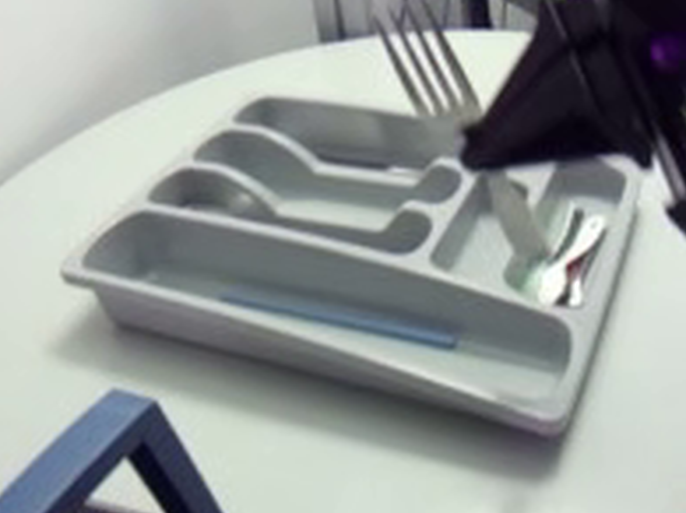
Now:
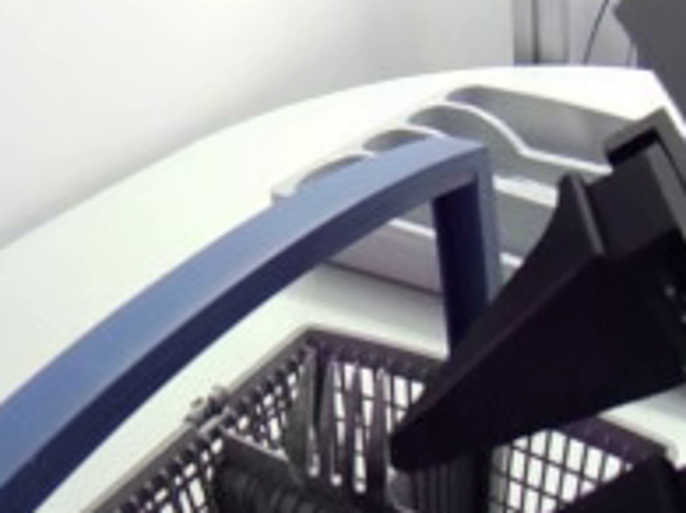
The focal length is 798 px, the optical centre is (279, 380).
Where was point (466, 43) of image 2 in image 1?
[275, 14]
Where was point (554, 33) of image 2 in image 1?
[355, 0]
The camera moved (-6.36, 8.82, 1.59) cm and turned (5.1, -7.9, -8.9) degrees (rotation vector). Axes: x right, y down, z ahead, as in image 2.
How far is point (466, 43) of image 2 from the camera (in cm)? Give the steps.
Same point in image 1: (275, 14)
Lens distortion: too large to triangulate
Depth ≈ 120.2 cm
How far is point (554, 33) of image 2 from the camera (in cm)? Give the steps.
Same point in image 1: (355, 0)
Lens distortion: too large to triangulate
Depth ≈ 90.2 cm
